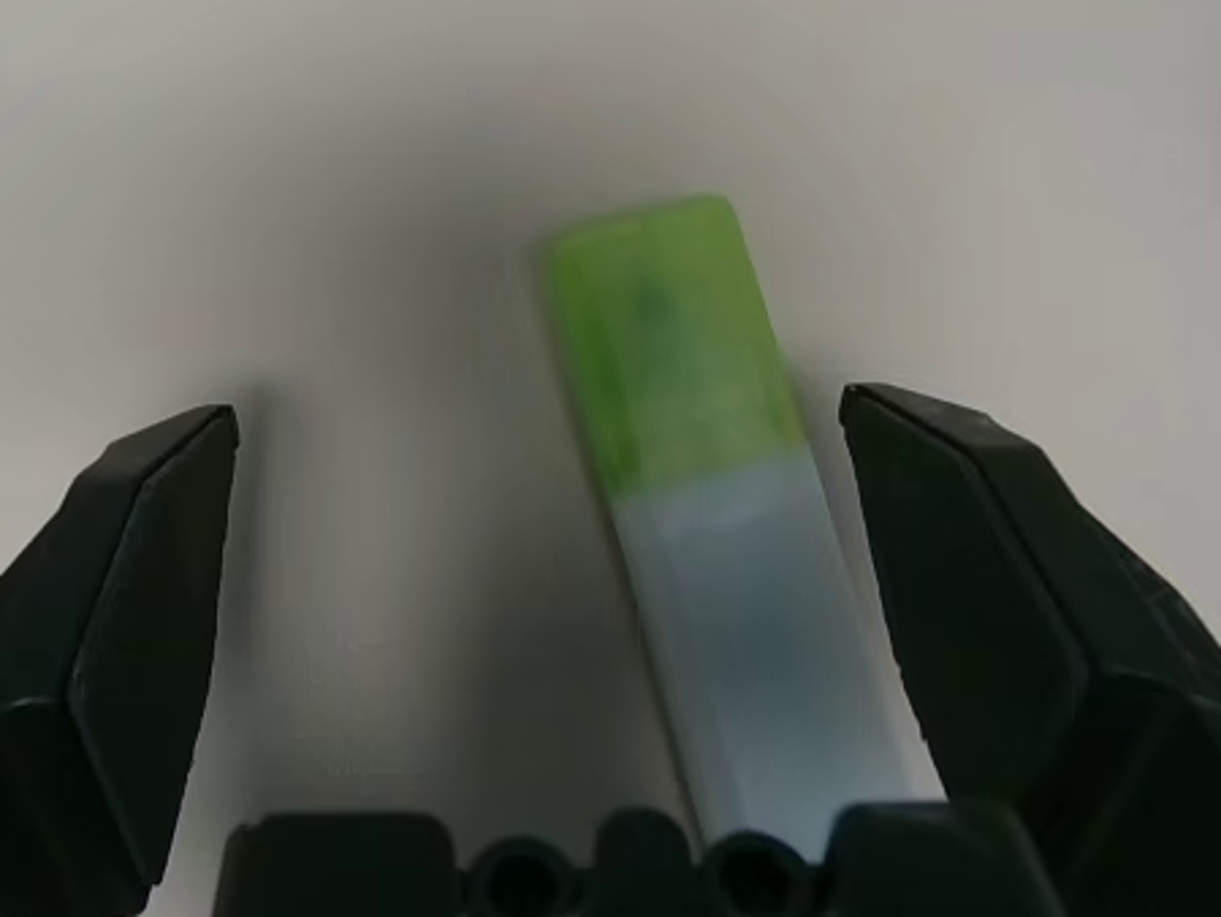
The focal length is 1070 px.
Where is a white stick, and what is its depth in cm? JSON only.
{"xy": [717, 500], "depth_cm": 13.8}
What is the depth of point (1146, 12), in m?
0.16
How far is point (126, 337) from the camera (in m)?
0.15
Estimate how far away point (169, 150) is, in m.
0.15
